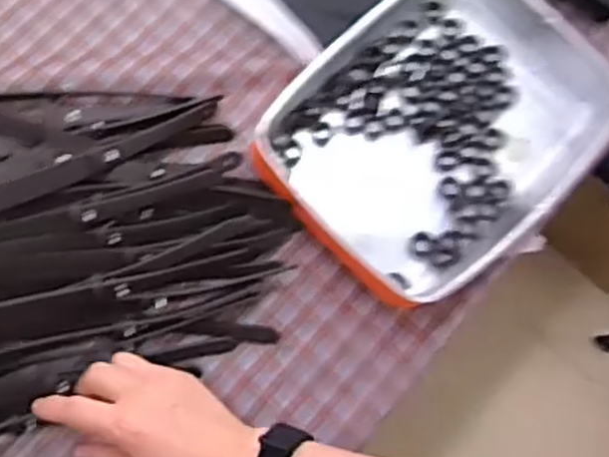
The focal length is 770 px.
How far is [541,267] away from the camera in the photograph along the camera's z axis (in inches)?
57.47

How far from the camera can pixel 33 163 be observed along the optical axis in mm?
558

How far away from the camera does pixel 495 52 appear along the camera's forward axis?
2.285 ft

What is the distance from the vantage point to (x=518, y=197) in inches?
25.94

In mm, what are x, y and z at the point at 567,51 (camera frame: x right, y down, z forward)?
(210, -146, 678)

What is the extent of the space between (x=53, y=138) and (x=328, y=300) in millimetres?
249

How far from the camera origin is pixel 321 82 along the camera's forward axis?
637mm

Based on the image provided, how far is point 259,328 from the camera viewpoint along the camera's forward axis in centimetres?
60.7

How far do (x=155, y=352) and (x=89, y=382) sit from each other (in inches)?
3.43

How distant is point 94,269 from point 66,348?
64mm

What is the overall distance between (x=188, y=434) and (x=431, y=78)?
1.202 ft

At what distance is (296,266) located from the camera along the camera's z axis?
625mm

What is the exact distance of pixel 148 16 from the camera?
2.153 ft

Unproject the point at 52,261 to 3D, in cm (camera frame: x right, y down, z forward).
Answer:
(-18.5, 2.5, 55.0)

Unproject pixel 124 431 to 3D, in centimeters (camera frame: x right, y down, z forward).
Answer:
(-11.3, 12.7, 48.0)

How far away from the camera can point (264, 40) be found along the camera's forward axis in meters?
0.66
